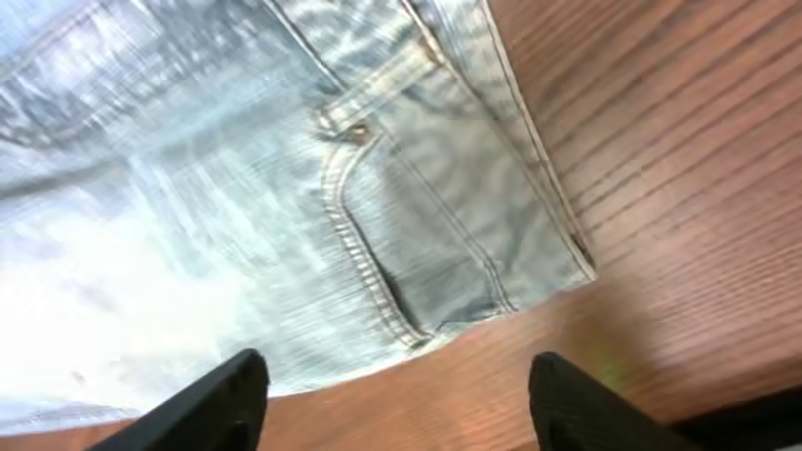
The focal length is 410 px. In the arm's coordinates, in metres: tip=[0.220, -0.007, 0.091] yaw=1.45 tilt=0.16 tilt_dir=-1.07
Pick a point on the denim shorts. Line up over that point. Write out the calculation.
Denim shorts: pixel (282, 196)
Going straight down, the gripper lands at: (426, 196)
Error right in the picture ≈ -0.066 m
Error up in the picture ≈ -0.005 m
Picture right, in the arm's axes = (cos(yaw), sin(yaw)) = (cos(1.45), sin(1.45)) = (0.121, 0.993)
Picture up, in the arm's axes = (-sin(yaw), cos(yaw)) = (-0.993, 0.121)
Move = error right × picture right + error up × picture up = -0.066 × (0.121, 0.993) + (-0.005) × (-0.993, 0.121) = (-0.003, -0.066) m
Target = tip + move = (0.220, -0.007) + (-0.003, -0.066) = (0.217, -0.073) m
Length of the move = √((-0.003)² + (-0.066)²) = 0.066 m
Lined up already (within 0.02 m)? 0.066 ≥ 0.02, so no
